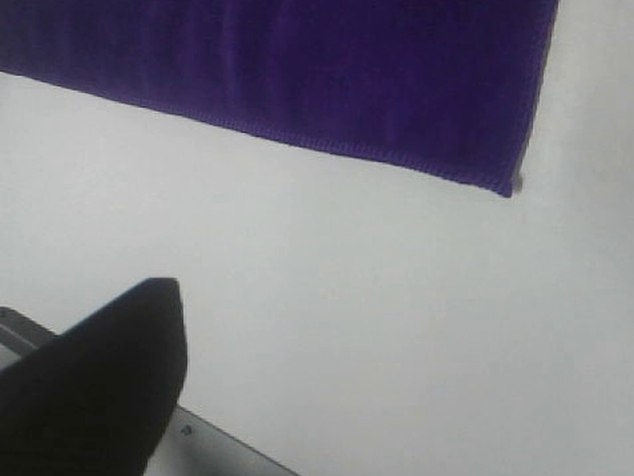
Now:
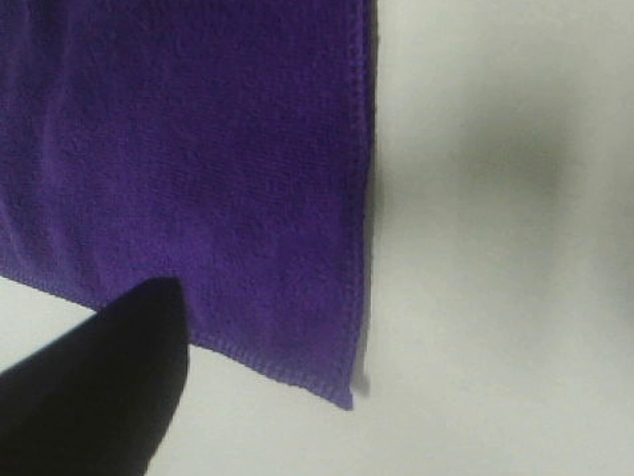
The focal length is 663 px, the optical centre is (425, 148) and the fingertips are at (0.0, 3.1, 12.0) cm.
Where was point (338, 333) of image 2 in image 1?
[506, 139]
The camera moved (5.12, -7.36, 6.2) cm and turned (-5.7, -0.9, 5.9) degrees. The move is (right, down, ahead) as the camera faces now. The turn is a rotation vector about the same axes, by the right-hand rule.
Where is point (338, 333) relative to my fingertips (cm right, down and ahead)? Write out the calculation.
Same point in image 1: (506, 139)
Lens distortion: small
Corrected for the turn = (506, 139) rotated by (5.7, 0.9, -5.9) degrees = (512, 64)
Parallax in y = 64 − 333 = -269 px
Pixels from centre = 64 − 148 = -84 px
Depth = (focal length × move down − pixels from centre × move ahead) ÷ parallax = (663 × (-7.36) − (-84) × 6.2) ÷ (-269) = (-4879.68 − (-520.8)) ÷ (-269) = -4358.88 ÷ (-269) = 16.2 cm
Right of the camera = (x − centre x) × depth ÷ focal length = (338 − 425) × 16.2 ÷ 663 = -2.1 cm
Down from the camera = (y − centre y) × depth ÷ focal length = (333 − 148) × 16.2 ÷ 663 = 4.5 cm
Offset = (right, down, depth) − fingertips = (-2.1, 4.5, 16.2) − (0.0, 3.1, 12.0) = (-2.1, 1.4, 4.2) cm
Between the fingers? no
